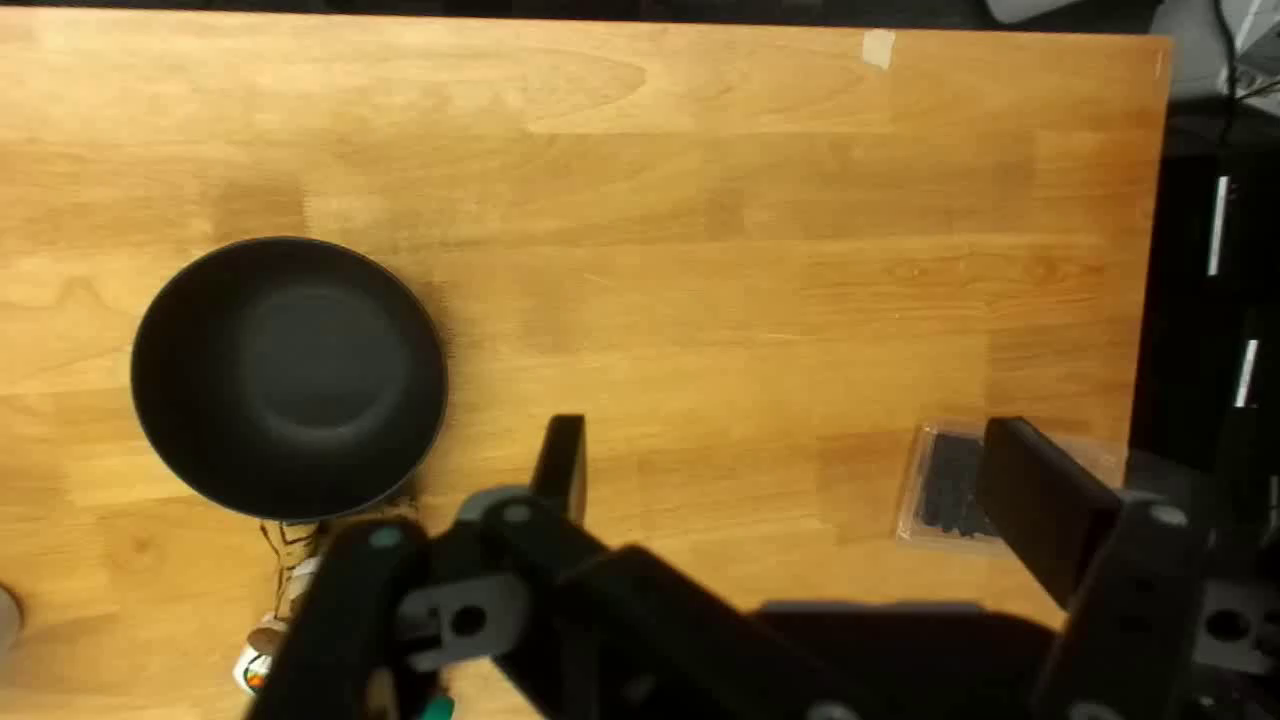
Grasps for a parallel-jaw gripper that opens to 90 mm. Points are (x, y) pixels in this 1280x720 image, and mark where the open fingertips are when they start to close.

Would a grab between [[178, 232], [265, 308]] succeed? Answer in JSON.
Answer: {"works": true}

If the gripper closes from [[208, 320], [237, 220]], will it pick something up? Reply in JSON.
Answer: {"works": false, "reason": "slips"}

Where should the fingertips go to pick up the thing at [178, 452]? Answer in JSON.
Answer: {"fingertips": [[358, 318], [402, 258]]}

